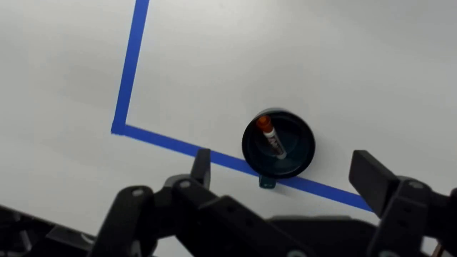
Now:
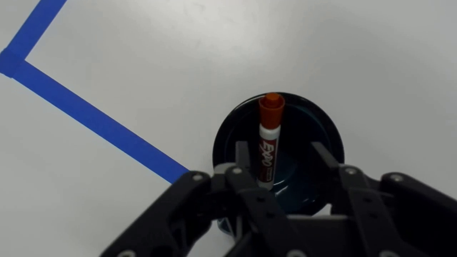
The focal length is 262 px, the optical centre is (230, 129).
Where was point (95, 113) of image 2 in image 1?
[172, 141]
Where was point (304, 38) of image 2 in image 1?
[281, 55]
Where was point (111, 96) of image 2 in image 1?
[177, 129]
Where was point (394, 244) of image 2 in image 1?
on the gripper
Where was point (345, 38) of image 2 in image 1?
[308, 45]
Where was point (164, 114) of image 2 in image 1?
[210, 129]
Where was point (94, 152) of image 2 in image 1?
[180, 162]
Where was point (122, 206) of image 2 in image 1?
hidden
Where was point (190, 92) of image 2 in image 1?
[221, 112]
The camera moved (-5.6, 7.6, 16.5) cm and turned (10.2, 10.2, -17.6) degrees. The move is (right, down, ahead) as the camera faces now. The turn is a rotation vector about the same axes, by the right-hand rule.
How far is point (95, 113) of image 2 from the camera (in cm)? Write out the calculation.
Same point in image 1: (172, 141)
Lens distortion: small
With the camera's turn undone = (172, 141) rotated by (-10.2, -10.2, 17.6) degrees = (111, 163)
Shift in y = 163 - 113 = 50 px
Pixels from centre = 163 - 129 = 34 px
Depth = (focal length * move down - pixels from centre * move ahead) / shift = (262 * 7.6 - 34 * 16.5) / 50 = (1991.2 - 561) / 50 = 1430.2 / 50 = 28.6 cm
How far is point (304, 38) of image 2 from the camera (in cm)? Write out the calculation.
Same point in image 1: (281, 55)
Lens distortion: small
With the camera's turn undone = (281, 55) rotated by (-10.2, -10.2, 17.6) degrees = (245, 115)
Shift in y = 115 - 38 = 77 px
Pixels from centre = 115 - 129 = -14 px
Depth = (focal length * move down - pixels from centre * move ahead) / shift = (262 * 7.6 - (-14) * 16.5) / 77 = (1991.2 - (-231)) / 77 = 2222.2 / 77 = 28.9 cm
